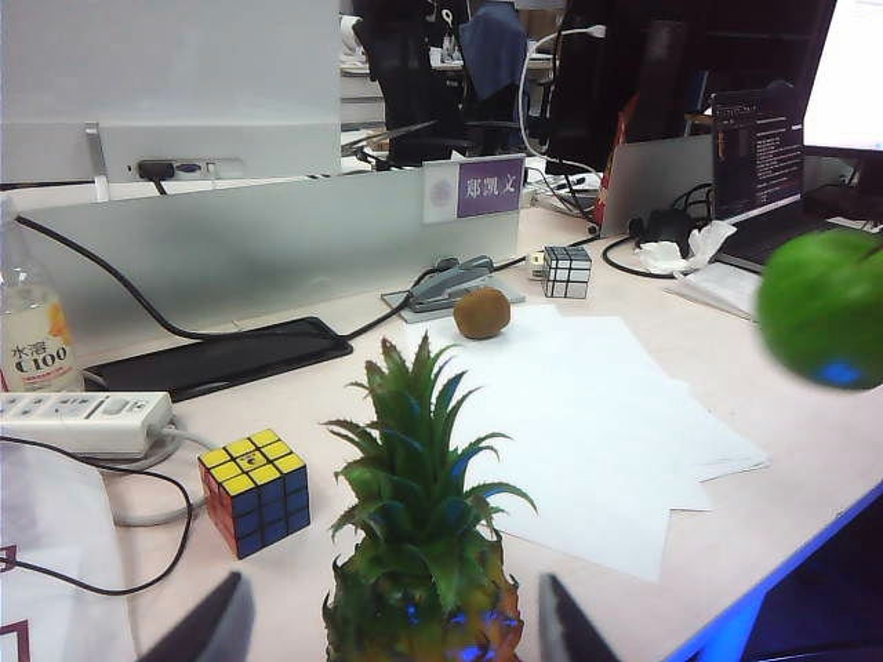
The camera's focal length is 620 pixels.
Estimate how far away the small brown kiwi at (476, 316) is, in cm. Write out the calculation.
Actual size ≈ 6.8 cm
Edges: (457, 326), (508, 301)
Apparent size = √((508 - 457)² + (326 - 301)²) = 57 px
Distance from the camera = focal length · actual size / apparent size = 620 · 6.8 / 57 = 74.0 cm
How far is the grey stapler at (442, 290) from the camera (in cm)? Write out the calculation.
Actual size ≈ 12.6 cm
Edges: (408, 305), (492, 269)
Apparent size = √((492 - 408)² + (305 - 269)²) = 91 px
Distance from the camera = focal length · actual size / apparent size = 620 · 12.6 / 91 = 85.8 cm
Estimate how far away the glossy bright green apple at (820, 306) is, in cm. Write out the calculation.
Actual size ≈ 7.4 cm
Edges: (820, 233), (820, 382)
Apparent size = 382 - 233 = 149 px
Distance from the camera = focal length · actual size / apparent size = 620 · 7.4 / 149 = 30.8 cm
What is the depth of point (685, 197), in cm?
121.2
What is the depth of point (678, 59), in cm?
116.3
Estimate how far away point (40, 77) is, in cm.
72.8
